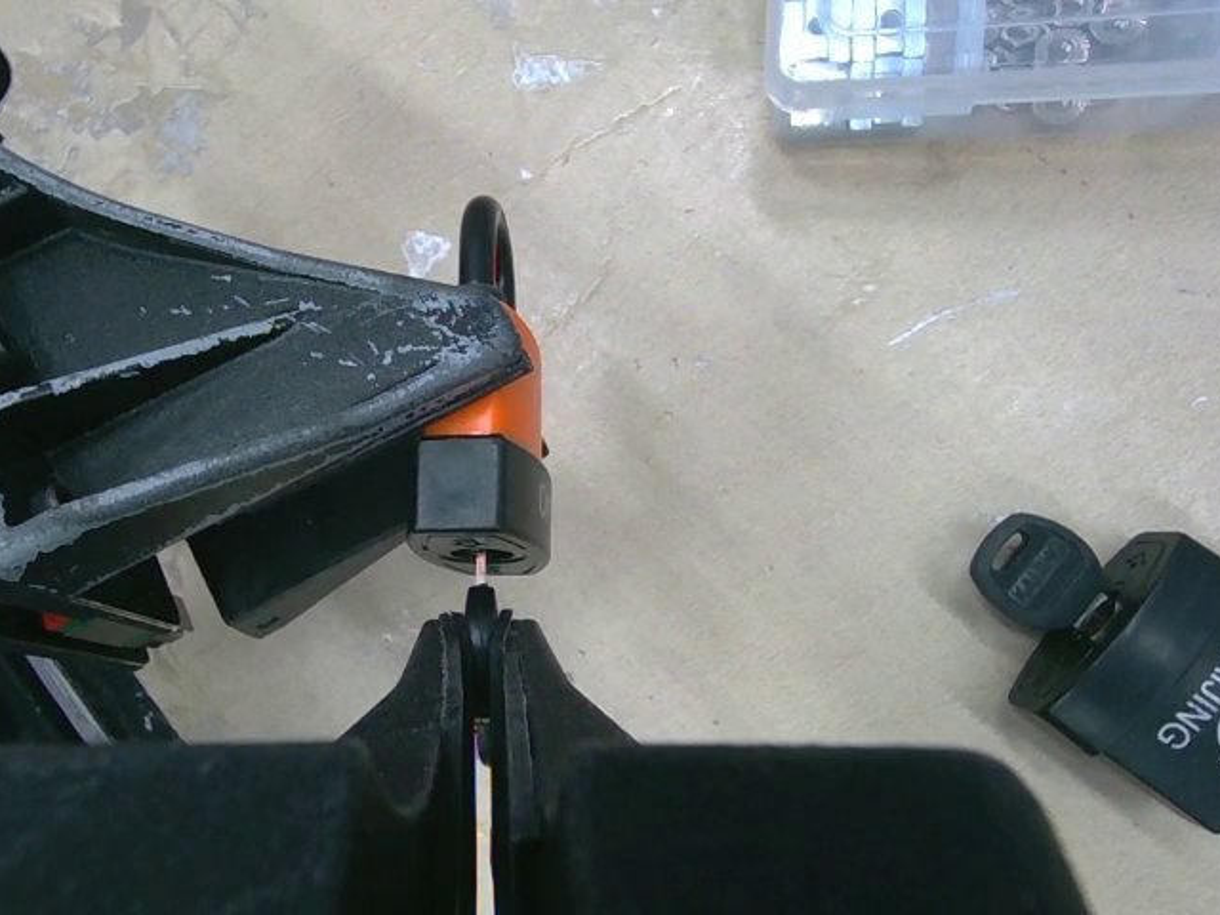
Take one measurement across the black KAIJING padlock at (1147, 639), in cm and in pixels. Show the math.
True size ~ 5.5 cm
Opposite edges: (1081, 745), (1206, 549)
Size in pixels = sqrt((1206 - 1081)**2 + (745 - 549)**2) = 232 px
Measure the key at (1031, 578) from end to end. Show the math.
True size ~ 2.6 cm
Opposite edges: (1000, 610), (1075, 535)
Size in pixels = sqrt((1075 - 1000)**2 + (610 - 535)**2) = 106 px
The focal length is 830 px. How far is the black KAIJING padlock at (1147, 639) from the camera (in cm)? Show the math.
Depth = focal length * true size / size in pixels = 830 * 5.5 / 232 = 19.7 cm
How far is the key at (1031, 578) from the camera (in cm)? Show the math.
Depth = focal length * true size / size in pixels = 830 * 2.6 / 106 = 20.4 cm
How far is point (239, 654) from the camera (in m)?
0.28
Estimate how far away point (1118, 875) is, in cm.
21.4
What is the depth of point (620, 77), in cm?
26.1
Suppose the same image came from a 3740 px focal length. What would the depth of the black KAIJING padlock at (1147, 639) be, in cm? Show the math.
Depth = focal length * true size / size in pixels = 3740 * 5.5 / 232 = 88.7 cm
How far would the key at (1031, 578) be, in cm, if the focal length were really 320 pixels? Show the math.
Depth = focal length * true size / size in pixels = 320 * 2.6 / 106 = 7.8 cm
